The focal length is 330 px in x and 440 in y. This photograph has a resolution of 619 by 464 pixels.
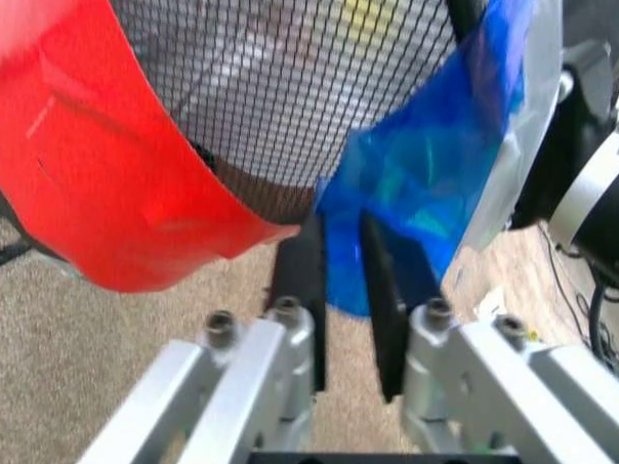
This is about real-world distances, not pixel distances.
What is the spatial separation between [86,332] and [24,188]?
213 millimetres

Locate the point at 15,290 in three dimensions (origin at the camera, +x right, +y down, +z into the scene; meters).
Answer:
(-0.292, 0.044, 0.334)

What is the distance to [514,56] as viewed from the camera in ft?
0.32

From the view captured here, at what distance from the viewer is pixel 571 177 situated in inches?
6.69

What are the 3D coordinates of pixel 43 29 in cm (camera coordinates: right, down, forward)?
(-11.0, -6.3, 14.0)

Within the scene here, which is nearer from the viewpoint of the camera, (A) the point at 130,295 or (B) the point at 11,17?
(B) the point at 11,17

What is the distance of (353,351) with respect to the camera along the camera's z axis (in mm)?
564

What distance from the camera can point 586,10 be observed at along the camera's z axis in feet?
1.86

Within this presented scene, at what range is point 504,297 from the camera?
99.1 cm

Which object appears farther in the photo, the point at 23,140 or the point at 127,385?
the point at 127,385

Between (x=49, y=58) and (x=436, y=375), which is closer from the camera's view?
(x=436, y=375)

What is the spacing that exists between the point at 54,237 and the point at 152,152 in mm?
95

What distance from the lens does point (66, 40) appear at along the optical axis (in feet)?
0.45

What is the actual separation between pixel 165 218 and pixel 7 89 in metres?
0.09

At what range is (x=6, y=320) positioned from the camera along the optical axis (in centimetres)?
32.1

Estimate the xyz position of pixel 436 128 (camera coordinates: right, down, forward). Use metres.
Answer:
(0.043, -0.026, 0.112)

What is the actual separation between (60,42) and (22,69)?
1.21 inches

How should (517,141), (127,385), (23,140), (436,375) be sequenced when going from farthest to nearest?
(127,385)
(23,140)
(517,141)
(436,375)

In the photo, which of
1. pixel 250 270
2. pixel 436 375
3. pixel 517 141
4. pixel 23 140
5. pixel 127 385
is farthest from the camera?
pixel 250 270

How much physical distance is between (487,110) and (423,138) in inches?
0.80

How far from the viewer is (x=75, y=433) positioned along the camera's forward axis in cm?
31.8

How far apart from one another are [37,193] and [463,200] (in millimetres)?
211

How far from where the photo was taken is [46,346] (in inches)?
13.02
